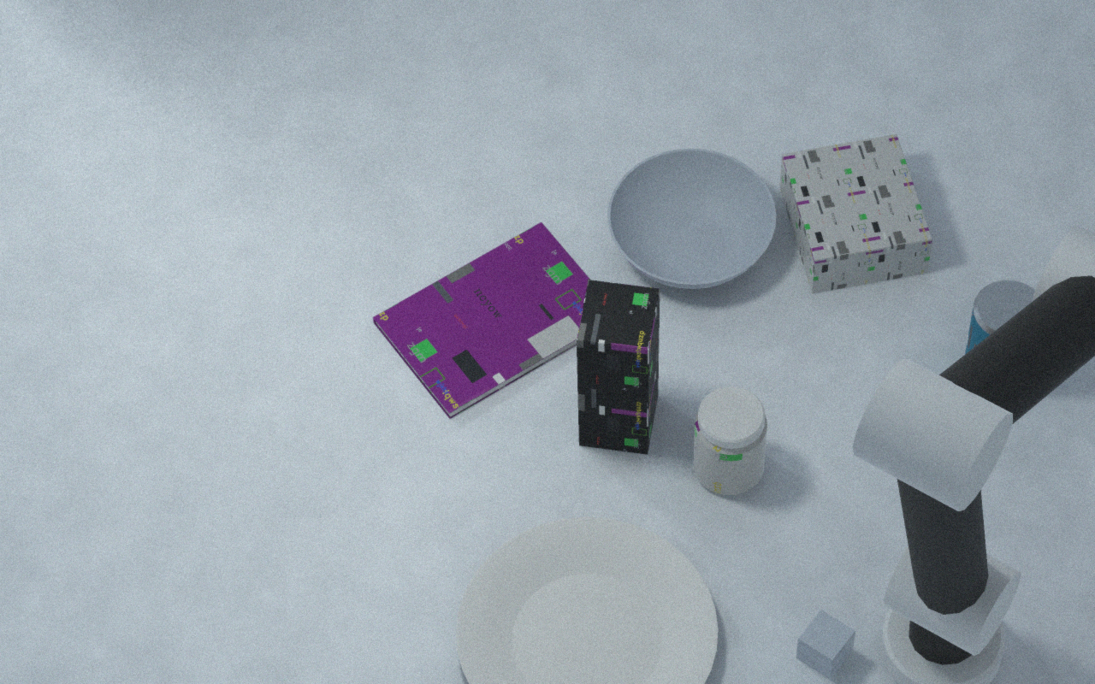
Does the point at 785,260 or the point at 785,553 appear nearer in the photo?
the point at 785,553

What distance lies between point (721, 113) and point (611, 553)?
0.579 meters

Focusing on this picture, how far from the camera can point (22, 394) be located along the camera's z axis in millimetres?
3100

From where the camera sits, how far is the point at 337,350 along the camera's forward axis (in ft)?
10.241

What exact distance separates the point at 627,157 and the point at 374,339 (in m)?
0.359

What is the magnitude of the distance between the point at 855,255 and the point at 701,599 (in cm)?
42.5

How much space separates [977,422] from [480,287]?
901 mm

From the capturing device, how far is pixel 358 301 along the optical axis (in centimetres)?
315.6

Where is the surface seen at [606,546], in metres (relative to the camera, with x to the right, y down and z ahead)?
(0.059, 0.205, 2.968)

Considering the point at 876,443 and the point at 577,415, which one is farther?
the point at 577,415

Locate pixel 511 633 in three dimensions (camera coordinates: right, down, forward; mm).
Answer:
(-36, 288, 2925)

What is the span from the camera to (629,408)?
297.3cm

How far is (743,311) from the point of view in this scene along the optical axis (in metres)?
3.138

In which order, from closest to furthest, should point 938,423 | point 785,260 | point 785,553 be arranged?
point 938,423 → point 785,553 → point 785,260

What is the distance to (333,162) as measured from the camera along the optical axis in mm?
3260

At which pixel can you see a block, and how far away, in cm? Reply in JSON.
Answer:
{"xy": [825, 644], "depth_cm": 287.1}

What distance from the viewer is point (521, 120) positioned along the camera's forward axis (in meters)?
3.286

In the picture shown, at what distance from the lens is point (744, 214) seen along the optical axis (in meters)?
3.186
